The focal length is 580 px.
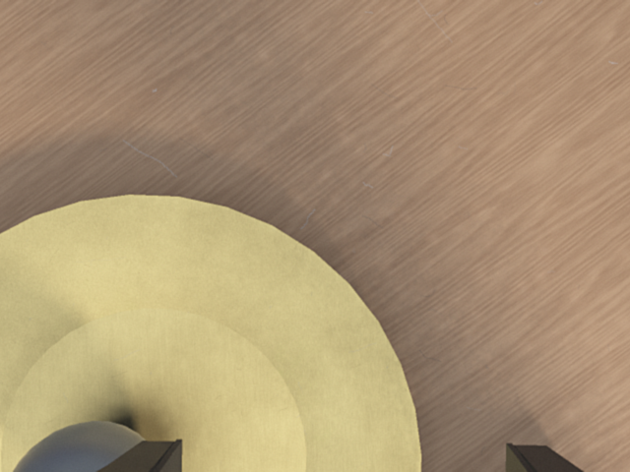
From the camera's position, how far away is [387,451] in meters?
0.275

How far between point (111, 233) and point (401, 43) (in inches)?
6.58

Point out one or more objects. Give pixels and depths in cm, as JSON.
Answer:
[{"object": "plate", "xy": [160, 345], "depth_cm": 28.7}]

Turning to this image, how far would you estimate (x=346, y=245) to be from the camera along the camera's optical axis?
0.287 meters

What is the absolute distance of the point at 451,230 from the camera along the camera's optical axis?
0.285 m

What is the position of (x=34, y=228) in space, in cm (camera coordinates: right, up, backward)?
(-13.0, 0.3, -27.4)

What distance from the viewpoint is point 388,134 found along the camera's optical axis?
0.284 metres

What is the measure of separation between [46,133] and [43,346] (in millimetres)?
105

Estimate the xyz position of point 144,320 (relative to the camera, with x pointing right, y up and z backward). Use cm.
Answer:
(-8.3, -4.1, -28.6)

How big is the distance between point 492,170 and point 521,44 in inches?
2.52

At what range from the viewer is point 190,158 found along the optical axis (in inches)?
11.32

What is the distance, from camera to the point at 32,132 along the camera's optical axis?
0.289 metres

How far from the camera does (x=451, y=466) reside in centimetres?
28.8

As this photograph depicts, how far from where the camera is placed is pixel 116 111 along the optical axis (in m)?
0.288

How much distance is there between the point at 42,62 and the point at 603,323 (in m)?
0.307
